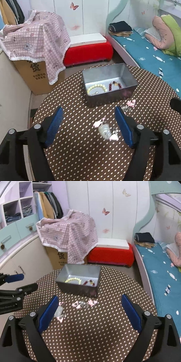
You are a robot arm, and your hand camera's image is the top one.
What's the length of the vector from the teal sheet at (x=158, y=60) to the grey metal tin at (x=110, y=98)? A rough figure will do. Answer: 1053 millimetres
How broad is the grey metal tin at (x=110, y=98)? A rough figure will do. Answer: 117 millimetres
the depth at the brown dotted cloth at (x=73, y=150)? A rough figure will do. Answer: 200 millimetres
